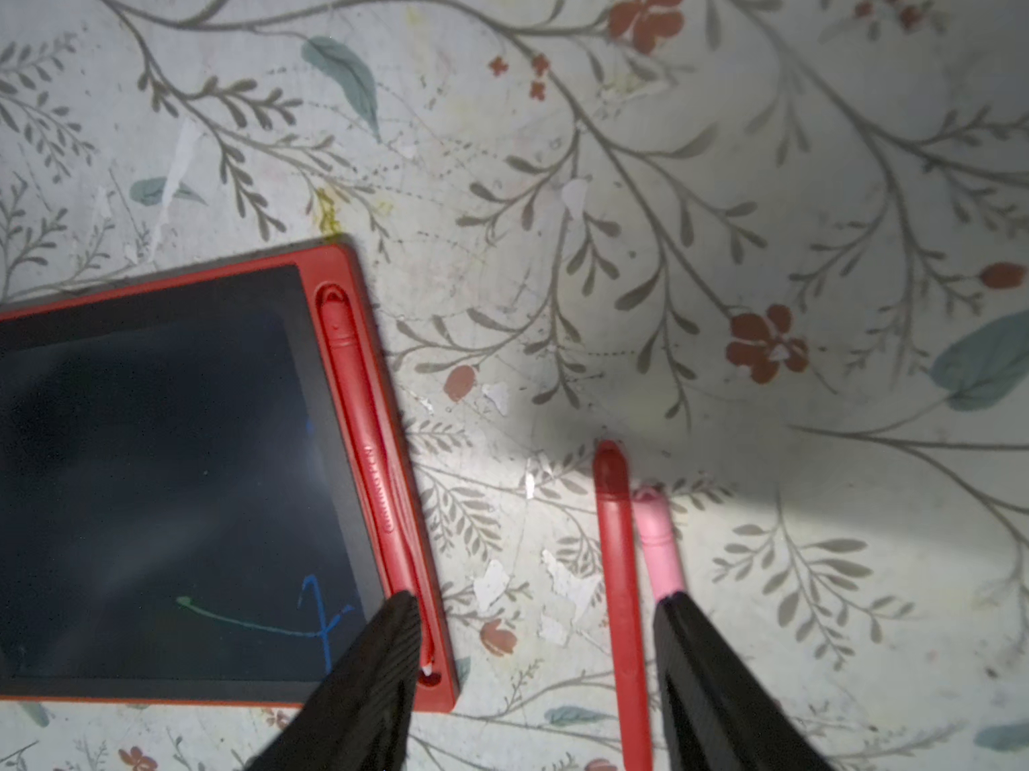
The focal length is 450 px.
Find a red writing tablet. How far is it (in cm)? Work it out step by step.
Location: (172, 534)
Edges: (117, 289), (201, 701)
Apparent size = sqrt((201 - 117)^2 + (701 - 289)^2) = 420 px
Physical size: about 14.3 cm
Depth = focal length * physical size / apparent size = 450 * 14.3 / 420 = 15.3 cm
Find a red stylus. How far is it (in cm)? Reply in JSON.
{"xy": [611, 464], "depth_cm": 12.1}
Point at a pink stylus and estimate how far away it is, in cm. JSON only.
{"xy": [651, 509], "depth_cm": 12.1}
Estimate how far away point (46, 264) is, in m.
0.140
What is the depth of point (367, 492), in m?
0.135
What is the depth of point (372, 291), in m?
0.124
